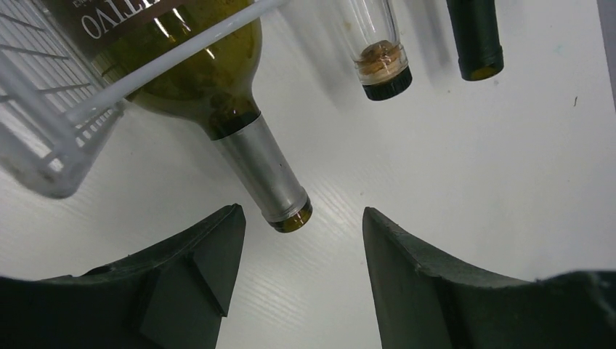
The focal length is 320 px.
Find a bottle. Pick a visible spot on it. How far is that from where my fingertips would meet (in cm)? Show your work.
Where the fingertips would meet: at (302, 213), depth ≈ 14.9 cm
Bottle: at (476, 50), depth ≈ 22.4 cm
Ahead = object depth - fingertip depth = 22.4 - 14.9 = 7.5 cm
Right of the fingertips ≈ 12.3 cm
Down from the fingertips ≈ -10.8 cm
Distance = sqrt(ahead^2 + right^2 + down^2) = sqrt(7.5^2 + 12.3^2 + (-10.8)^2) = 18.0 cm
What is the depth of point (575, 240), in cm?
49.1
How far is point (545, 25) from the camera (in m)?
0.325
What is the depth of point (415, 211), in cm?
30.9
